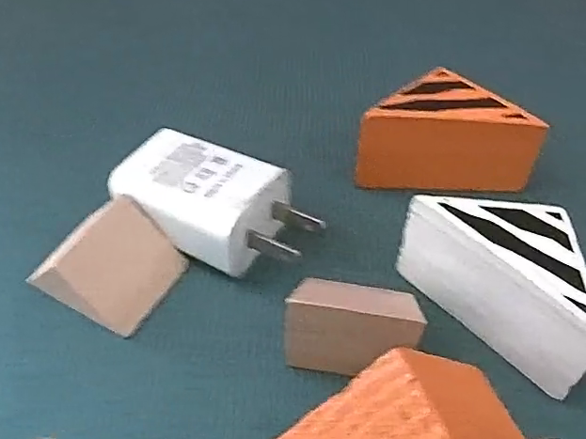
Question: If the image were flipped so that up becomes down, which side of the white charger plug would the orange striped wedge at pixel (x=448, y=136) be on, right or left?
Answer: Right.

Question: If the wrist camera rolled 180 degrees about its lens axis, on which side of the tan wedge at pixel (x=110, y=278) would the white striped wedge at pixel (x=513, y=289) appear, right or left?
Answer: Left.

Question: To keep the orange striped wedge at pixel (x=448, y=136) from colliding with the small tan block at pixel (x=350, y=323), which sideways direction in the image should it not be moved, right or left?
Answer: Left.

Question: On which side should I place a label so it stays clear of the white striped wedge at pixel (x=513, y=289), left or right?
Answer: Left.

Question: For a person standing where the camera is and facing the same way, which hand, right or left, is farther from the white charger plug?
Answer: Right.

